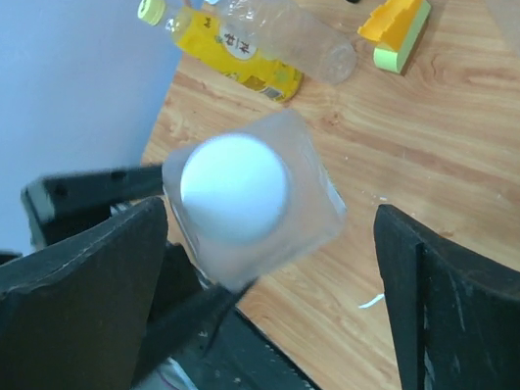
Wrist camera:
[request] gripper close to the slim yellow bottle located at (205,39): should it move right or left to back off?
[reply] right
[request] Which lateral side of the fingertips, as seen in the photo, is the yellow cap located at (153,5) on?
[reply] left
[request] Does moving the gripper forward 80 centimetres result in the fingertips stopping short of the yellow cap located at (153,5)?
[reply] no
